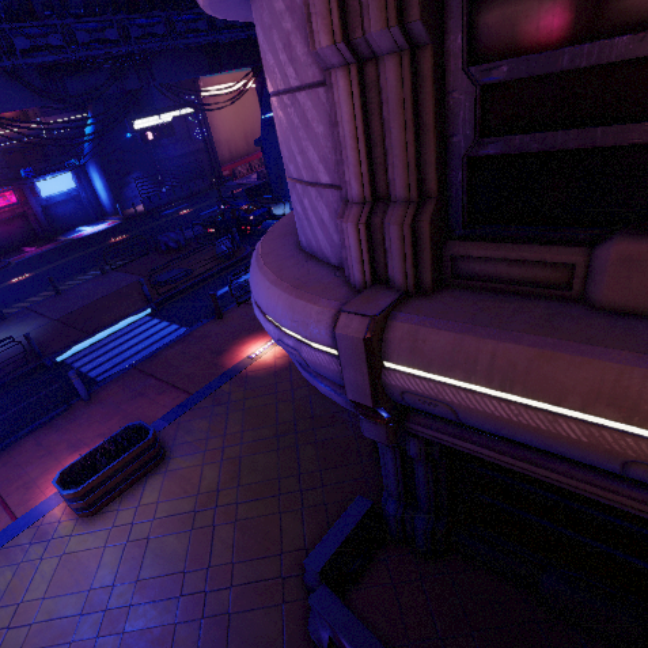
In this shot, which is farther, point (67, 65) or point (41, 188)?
point (41, 188)

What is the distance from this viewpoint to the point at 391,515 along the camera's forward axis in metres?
6.83

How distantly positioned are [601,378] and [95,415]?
12607mm

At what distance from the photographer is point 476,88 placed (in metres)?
3.90

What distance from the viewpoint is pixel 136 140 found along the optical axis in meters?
42.8

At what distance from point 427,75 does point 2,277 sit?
114ft

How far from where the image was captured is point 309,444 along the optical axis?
9.58m

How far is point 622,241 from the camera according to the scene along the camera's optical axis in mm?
3509

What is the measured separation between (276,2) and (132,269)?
2228cm

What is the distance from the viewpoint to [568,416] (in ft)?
11.3

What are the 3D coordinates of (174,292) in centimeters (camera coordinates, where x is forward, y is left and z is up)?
(1994, 694, 136)

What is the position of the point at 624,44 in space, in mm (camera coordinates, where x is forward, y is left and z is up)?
(3254, -2015, 1864)

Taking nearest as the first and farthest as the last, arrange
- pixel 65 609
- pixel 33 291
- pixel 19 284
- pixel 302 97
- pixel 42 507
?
pixel 302 97, pixel 65 609, pixel 42 507, pixel 33 291, pixel 19 284

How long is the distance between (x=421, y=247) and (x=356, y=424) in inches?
249

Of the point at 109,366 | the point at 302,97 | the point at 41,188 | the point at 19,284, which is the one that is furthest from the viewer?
the point at 41,188

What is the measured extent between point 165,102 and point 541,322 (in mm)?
45892

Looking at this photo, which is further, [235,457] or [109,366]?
[109,366]

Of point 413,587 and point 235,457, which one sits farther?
point 235,457

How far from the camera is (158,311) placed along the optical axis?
18.7 meters

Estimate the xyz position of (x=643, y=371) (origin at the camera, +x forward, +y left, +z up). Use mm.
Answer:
(3120, -2205, -348)

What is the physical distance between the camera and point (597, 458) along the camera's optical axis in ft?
11.3

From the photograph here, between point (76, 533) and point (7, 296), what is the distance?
22484mm

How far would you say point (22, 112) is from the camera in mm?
41981
